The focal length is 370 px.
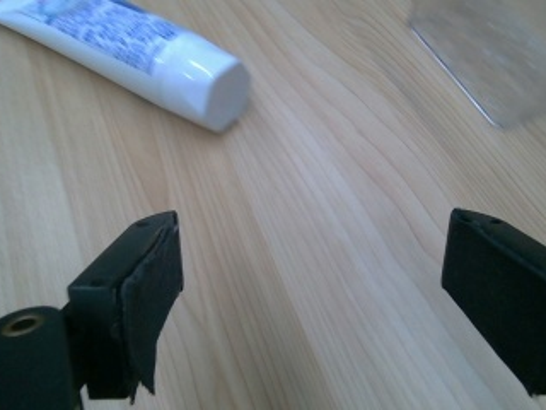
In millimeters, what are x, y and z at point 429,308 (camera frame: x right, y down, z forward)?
(72, 47, 168)

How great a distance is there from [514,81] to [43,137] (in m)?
0.245

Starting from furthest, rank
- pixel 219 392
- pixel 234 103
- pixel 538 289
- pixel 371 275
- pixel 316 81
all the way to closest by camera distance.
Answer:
pixel 316 81 → pixel 234 103 → pixel 371 275 → pixel 219 392 → pixel 538 289

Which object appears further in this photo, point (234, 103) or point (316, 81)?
point (316, 81)

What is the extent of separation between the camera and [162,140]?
0.194 meters

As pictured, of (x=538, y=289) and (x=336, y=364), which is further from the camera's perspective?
(x=336, y=364)

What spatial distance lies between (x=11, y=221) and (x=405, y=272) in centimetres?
18.3

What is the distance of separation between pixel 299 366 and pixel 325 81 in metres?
0.156

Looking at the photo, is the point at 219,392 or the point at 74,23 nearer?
the point at 219,392

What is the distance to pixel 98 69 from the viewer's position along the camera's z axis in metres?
0.194

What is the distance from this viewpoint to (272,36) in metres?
0.231

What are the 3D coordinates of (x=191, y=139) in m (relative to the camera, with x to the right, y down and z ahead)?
(-0.042, -0.035, 0.196)

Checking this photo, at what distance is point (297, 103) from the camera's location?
0.690 feet

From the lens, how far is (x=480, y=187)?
0.640 feet

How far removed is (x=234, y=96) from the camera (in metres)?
0.189

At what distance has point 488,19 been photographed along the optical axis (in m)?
0.189

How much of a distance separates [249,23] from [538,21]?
0.156 meters

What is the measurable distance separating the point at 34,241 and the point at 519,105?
0.252 meters

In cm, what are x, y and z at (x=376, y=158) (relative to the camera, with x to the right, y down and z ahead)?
(5.6, -2.5, 19.8)

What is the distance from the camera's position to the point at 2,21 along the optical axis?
21.1 cm

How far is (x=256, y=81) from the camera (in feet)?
0.706

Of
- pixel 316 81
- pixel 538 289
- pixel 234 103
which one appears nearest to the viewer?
pixel 538 289

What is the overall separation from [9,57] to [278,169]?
16.6 centimetres
